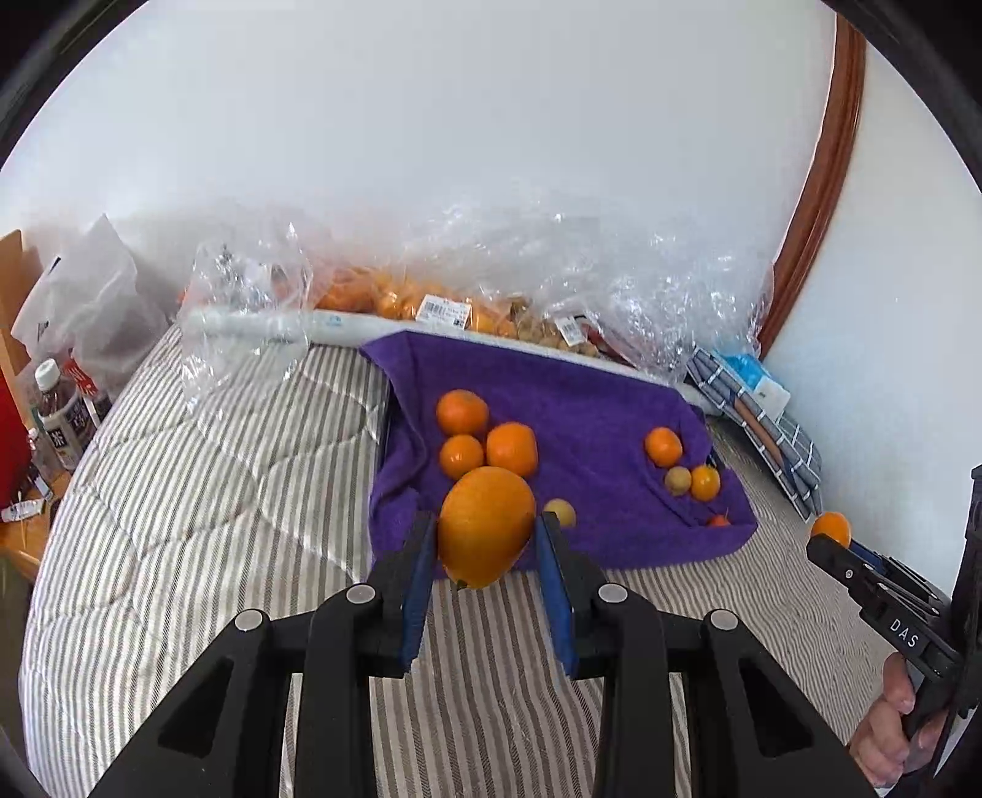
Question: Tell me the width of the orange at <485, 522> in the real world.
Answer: 0.029 metres wide.

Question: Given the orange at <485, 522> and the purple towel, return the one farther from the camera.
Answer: the purple towel

